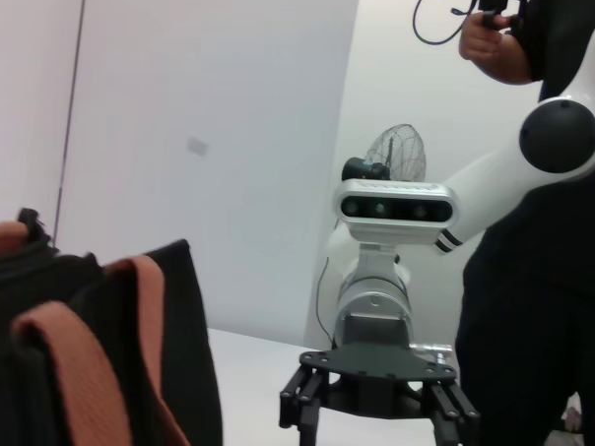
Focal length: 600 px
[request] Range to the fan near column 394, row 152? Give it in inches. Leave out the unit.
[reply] 100.6
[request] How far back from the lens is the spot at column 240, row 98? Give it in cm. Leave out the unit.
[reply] 86.4
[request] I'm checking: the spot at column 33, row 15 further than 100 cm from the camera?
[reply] No
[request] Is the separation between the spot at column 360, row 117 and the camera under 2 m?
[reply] No
